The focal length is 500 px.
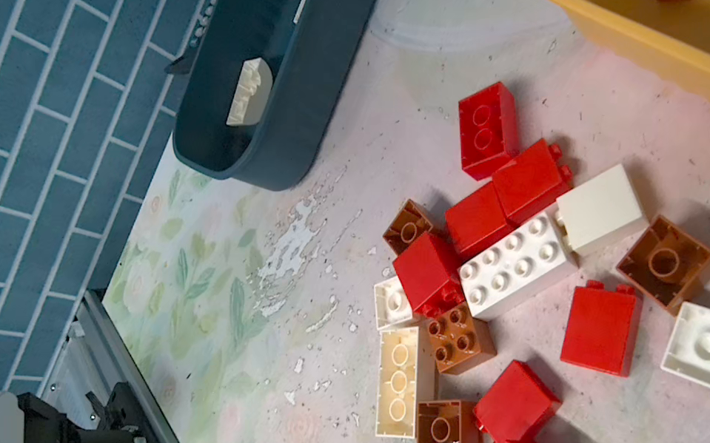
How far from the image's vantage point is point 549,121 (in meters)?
0.312

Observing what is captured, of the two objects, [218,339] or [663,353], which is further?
[218,339]

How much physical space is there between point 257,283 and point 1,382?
0.493 metres

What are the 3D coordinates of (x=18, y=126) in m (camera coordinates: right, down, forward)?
(-0.387, -0.098, 0.664)

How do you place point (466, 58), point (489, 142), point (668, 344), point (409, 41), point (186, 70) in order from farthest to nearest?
point (186, 70) > point (409, 41) > point (466, 58) > point (489, 142) > point (668, 344)

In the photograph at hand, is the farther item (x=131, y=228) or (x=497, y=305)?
(x=131, y=228)

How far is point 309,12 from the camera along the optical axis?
0.417 m

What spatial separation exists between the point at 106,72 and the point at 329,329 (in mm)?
481

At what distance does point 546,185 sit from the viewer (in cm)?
28.3

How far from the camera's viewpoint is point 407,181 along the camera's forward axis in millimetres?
384

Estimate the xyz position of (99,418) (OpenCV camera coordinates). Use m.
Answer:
(-0.291, 0.216, 0.604)

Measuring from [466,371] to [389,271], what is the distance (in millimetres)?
98

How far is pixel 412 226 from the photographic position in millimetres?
338

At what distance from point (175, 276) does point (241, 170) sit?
22.1 centimetres

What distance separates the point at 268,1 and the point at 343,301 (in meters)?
0.317

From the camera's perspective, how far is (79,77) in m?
0.681

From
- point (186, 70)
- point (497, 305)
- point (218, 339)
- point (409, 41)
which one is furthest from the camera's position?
point (186, 70)

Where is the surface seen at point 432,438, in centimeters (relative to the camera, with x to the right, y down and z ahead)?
(4.8, 12.3, 28.6)

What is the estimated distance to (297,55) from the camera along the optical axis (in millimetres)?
420

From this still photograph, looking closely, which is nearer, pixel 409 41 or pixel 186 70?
pixel 409 41

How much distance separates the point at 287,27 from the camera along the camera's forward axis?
550mm

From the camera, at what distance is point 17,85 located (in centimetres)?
65.1

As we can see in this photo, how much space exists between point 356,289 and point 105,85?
0.483 m
